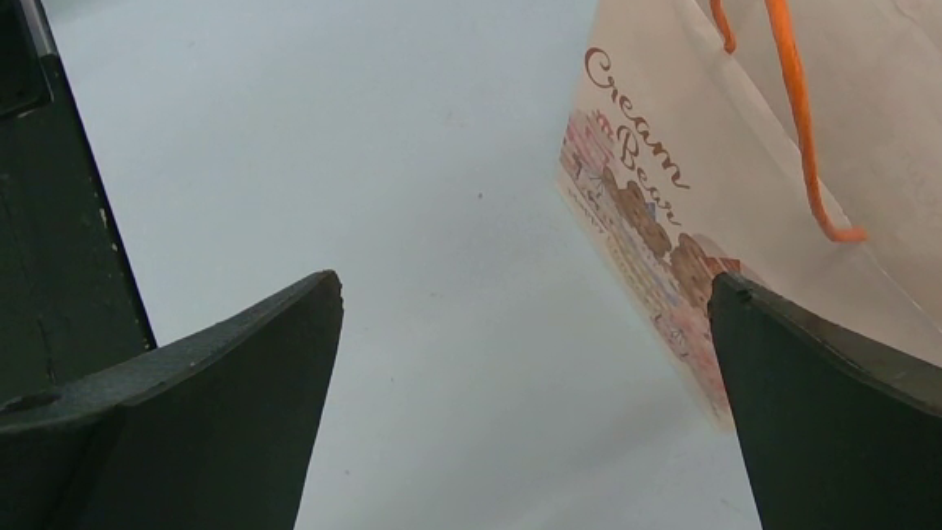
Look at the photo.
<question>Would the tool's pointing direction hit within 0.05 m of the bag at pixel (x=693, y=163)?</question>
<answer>no</answer>
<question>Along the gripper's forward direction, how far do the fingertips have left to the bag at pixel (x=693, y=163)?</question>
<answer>0.100 m.</answer>
